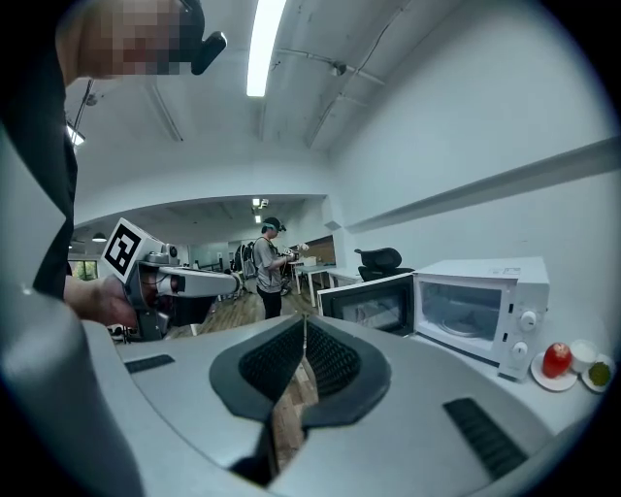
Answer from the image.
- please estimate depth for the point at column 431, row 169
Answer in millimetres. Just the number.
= 1074
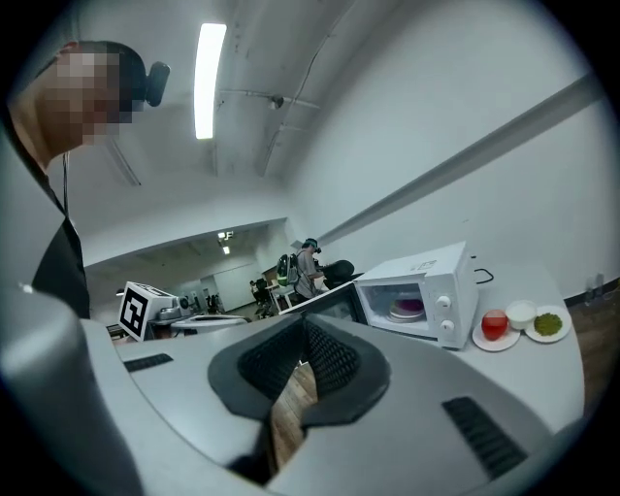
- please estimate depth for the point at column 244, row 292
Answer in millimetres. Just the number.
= 4683
